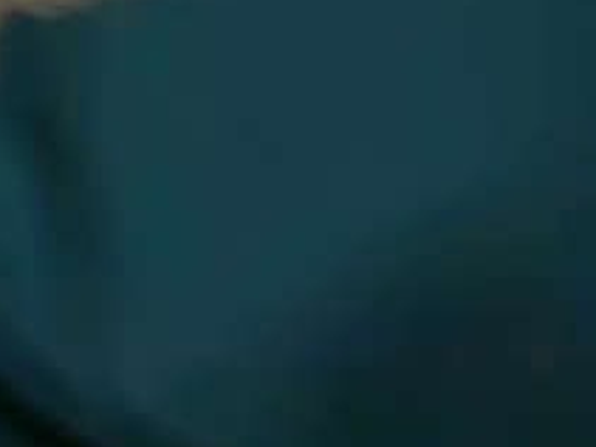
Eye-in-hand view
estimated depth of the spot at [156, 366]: 12.0 inches
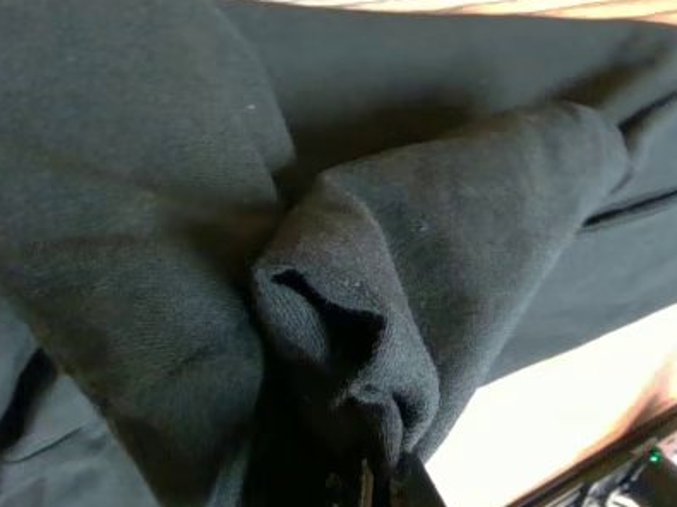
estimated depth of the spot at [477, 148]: 8.3 inches
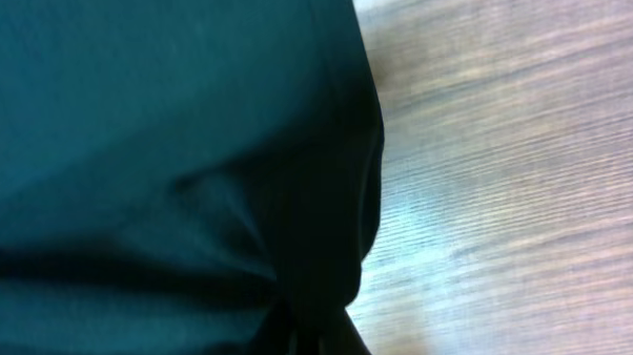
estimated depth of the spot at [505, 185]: 7.0 inches
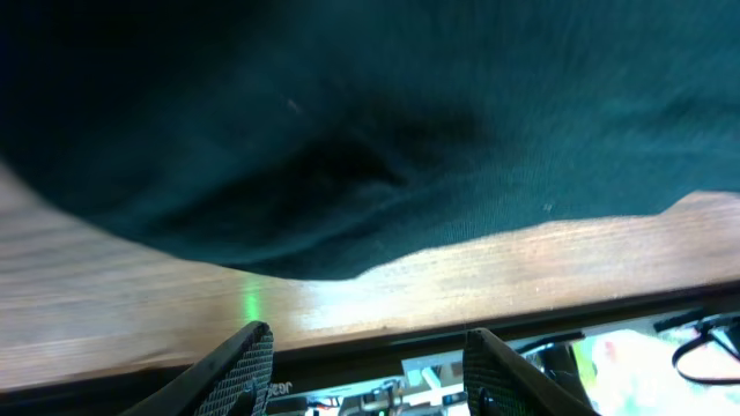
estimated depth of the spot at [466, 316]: 10.1 inches
